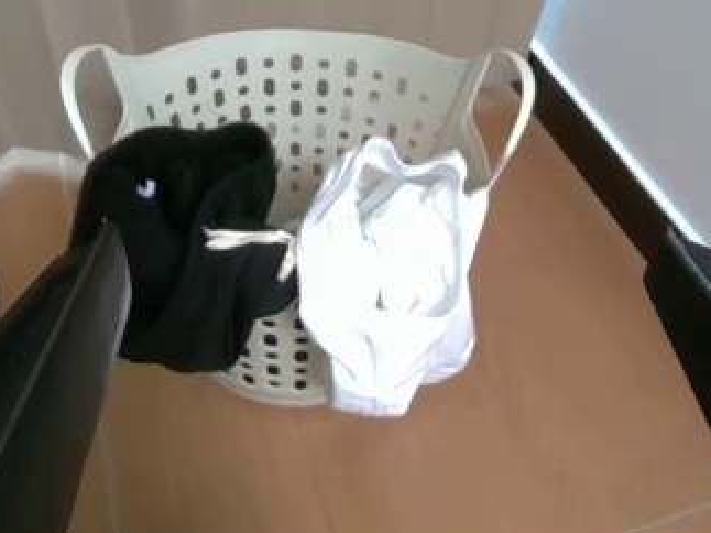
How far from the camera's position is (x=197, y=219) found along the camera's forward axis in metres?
0.570

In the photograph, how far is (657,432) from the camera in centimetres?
90.3

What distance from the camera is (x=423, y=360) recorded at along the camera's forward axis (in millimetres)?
597

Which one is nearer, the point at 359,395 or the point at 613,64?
the point at 359,395

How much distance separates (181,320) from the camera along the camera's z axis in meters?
0.550

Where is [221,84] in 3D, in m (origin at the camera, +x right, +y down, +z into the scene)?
(-0.162, -0.218, 0.863)

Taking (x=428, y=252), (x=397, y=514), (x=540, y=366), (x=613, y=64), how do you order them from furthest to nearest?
(x=613, y=64) > (x=540, y=366) > (x=397, y=514) > (x=428, y=252)

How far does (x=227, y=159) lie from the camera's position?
2.028 feet

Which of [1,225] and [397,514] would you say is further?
[1,225]

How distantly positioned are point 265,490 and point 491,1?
841 mm

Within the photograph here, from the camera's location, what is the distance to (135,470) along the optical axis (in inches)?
32.28

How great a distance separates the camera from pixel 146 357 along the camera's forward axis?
56.0 cm

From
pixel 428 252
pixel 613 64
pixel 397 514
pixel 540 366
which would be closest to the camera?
pixel 428 252

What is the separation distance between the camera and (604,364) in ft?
3.166

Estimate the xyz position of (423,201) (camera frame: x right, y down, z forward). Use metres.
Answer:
(0.059, -0.056, 0.630)

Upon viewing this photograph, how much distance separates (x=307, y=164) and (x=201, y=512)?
472 millimetres

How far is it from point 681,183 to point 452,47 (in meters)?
0.440

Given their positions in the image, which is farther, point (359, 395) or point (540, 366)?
point (540, 366)

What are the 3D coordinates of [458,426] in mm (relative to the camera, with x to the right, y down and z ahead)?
(128, 199, 887)

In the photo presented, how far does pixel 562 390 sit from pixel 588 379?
0.043 meters

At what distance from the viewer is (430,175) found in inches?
25.61

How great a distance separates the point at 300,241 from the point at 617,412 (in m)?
0.536

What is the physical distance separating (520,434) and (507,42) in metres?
0.697
